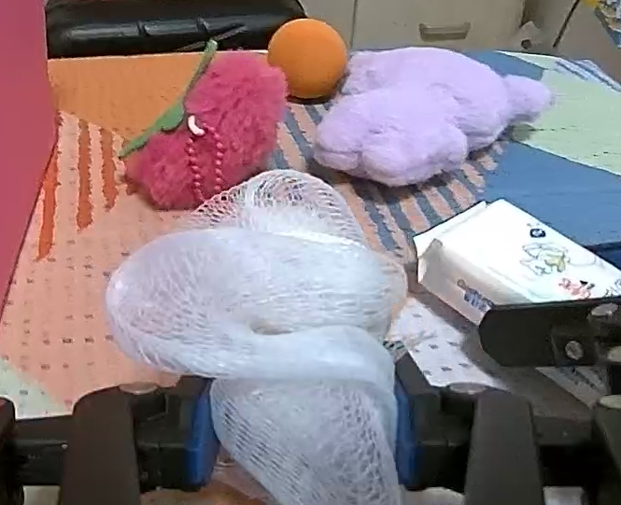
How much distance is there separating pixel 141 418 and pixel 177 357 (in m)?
0.016

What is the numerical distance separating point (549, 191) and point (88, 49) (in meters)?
0.637

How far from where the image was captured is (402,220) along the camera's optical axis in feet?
0.890

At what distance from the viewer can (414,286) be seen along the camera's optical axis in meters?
0.242

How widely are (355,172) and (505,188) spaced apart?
0.069 meters

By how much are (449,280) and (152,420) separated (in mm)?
133

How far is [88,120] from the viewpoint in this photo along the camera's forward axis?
0.308 metres

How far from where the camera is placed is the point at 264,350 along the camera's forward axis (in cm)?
11.8

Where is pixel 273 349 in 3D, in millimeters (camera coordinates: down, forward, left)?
(17, 118, 6)

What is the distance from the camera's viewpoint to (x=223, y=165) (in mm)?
247

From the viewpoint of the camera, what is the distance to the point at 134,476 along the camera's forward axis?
0.080 m

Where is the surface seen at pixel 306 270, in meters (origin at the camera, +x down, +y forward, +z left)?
(0.003, 0.126, 0.001)

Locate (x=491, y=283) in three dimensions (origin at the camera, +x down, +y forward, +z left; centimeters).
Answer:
(1.0, 20.7, -5.5)

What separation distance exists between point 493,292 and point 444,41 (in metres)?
1.061

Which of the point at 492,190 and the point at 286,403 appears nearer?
the point at 286,403

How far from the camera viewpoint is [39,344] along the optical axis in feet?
0.660

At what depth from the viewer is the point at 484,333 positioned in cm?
19.4

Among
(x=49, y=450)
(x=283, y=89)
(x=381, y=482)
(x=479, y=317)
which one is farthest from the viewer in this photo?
(x=283, y=89)

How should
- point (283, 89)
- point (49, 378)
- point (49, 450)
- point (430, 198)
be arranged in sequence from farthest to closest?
point (430, 198) → point (283, 89) → point (49, 378) → point (49, 450)

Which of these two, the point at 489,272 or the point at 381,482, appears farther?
the point at 489,272

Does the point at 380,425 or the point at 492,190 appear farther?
the point at 492,190

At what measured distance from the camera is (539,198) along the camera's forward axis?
0.290 m

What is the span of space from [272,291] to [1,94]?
0.429 ft
